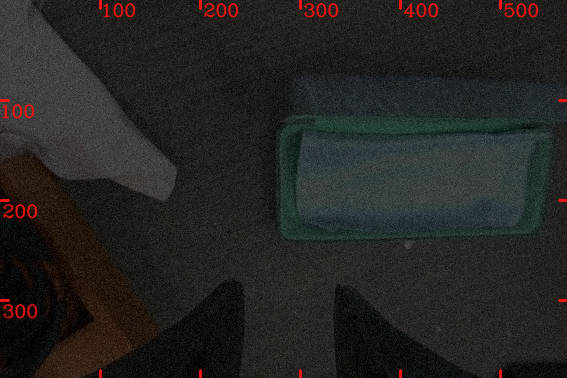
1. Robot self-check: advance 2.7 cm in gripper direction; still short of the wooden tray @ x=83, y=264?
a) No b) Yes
b) Yes
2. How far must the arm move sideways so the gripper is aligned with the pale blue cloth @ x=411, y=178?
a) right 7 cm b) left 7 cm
a) right 7 cm
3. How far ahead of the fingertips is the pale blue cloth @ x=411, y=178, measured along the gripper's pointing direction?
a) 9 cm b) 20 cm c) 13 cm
c) 13 cm
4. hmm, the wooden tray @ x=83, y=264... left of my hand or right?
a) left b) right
a) left
